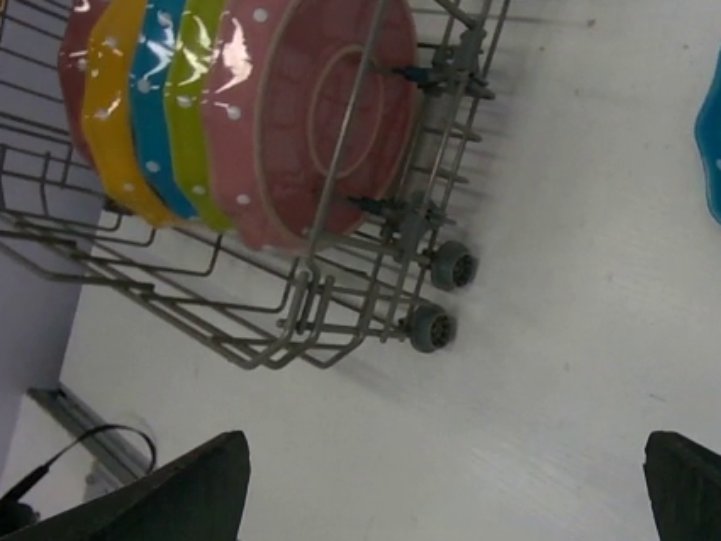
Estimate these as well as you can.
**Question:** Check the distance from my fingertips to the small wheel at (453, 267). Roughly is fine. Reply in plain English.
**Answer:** Estimated at 13 inches.

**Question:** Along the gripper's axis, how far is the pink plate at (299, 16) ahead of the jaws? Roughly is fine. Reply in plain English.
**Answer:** Approx. 11 inches.

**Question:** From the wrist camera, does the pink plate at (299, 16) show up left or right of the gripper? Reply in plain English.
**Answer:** For the pink plate at (299, 16), it's left.

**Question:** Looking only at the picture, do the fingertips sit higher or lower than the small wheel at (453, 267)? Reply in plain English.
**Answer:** In the picture, the fingertips appear lower than the small wheel at (453, 267).

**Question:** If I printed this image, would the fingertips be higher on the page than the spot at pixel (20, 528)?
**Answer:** Yes.

